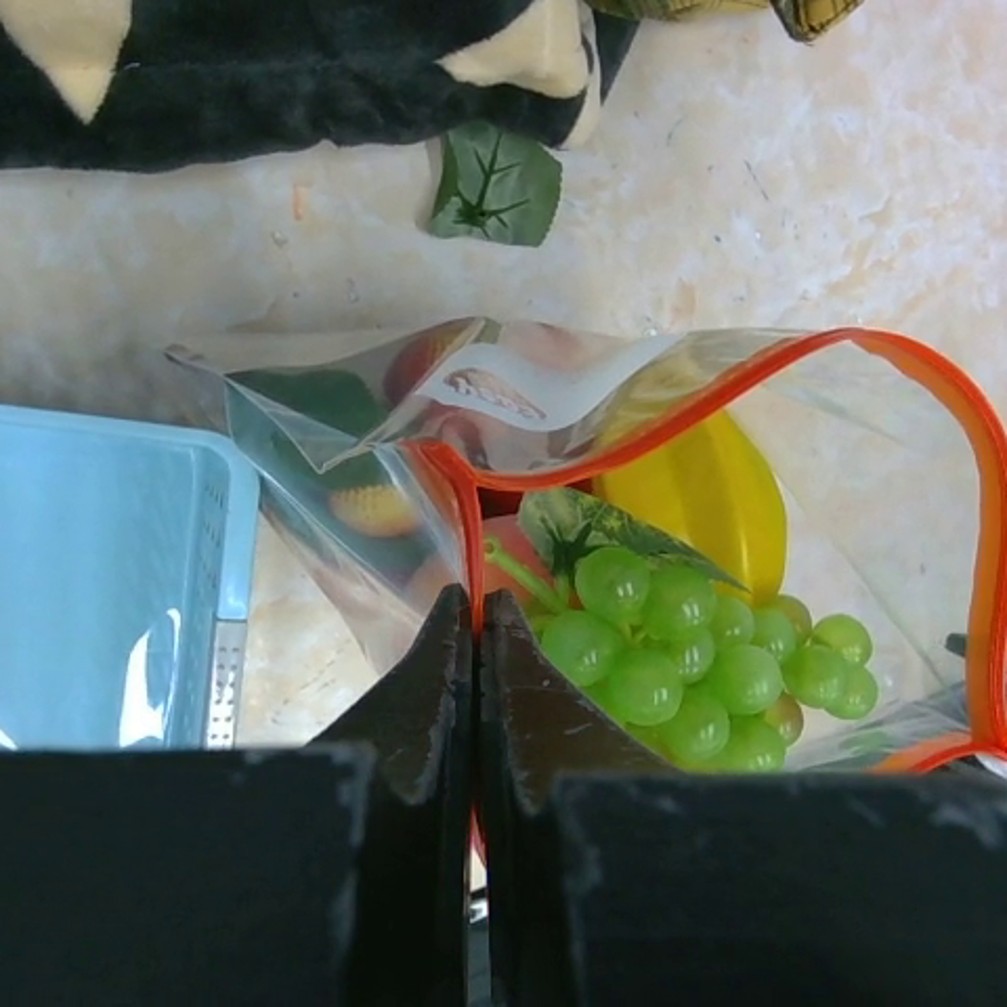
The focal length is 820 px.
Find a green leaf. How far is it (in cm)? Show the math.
Location: (500, 183)
Edge pixels: (441, 176), (559, 197)
Size in the image = sqrt((559 - 441)**2 + (197 - 176)**2) = 120 px
True size ~ 5.6 cm
Distance = focal length * true size / size in the image = 820 * 5.6 / 120 = 38.3 cm
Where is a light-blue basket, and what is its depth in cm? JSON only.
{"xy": [26, 577], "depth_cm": 33.6}
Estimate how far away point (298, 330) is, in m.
0.363
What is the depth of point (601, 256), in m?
0.408
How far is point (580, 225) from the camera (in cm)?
40.2
